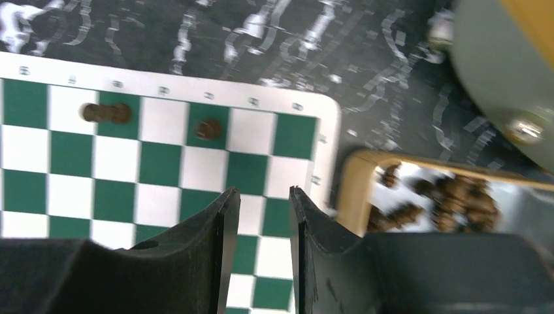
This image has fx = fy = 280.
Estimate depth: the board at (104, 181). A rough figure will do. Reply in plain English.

About 240 mm from the camera.

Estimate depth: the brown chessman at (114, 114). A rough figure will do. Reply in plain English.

About 217 mm from the camera.

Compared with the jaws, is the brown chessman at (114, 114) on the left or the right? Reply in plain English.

Left, judging by the image.

